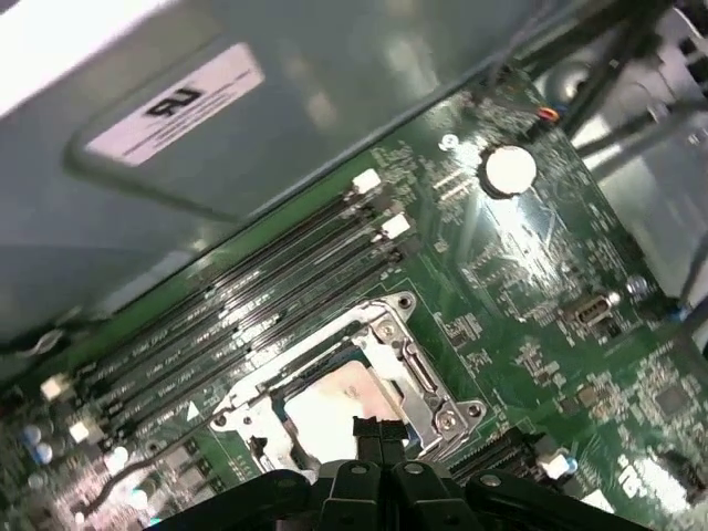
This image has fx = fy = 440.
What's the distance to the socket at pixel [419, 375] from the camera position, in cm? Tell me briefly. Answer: Roughly 18.4 centimetres from the viewpoint.
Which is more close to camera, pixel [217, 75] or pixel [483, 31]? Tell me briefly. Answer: Closer: pixel [217, 75]
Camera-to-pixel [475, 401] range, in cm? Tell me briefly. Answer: 19.0 centimetres or so.
